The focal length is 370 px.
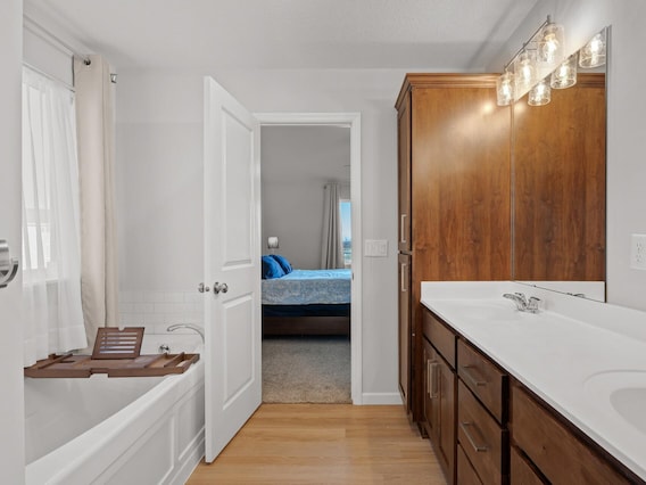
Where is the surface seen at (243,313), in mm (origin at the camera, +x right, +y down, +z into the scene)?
(-512, 463, 2449)

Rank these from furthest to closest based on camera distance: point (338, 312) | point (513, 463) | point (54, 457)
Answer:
point (338, 312), point (54, 457), point (513, 463)

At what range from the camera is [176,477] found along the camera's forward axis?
181 cm

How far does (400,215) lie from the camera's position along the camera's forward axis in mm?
2569

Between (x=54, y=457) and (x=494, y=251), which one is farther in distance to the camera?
(x=494, y=251)

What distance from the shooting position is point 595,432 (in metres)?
0.64

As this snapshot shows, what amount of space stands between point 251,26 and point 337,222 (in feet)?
16.2

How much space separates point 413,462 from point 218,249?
156cm

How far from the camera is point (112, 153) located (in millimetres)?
2513

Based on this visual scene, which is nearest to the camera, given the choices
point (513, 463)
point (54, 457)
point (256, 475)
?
point (513, 463)

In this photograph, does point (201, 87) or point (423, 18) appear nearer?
point (423, 18)

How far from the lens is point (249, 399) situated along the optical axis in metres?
2.49

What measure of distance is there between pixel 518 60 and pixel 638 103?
82 cm

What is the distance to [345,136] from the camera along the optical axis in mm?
4988

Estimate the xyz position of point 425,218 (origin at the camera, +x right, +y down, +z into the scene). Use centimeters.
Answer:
(59, -14, 212)

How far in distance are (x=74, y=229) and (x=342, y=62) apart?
6.68ft

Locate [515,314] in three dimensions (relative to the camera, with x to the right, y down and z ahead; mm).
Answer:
(913, 342, 1732)

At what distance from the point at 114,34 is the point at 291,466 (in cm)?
270

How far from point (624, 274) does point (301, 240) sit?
5962mm

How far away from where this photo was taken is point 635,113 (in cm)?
125

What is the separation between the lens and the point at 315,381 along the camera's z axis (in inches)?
119

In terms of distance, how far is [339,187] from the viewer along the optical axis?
7.02m

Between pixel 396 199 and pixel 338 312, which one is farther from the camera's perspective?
pixel 338 312
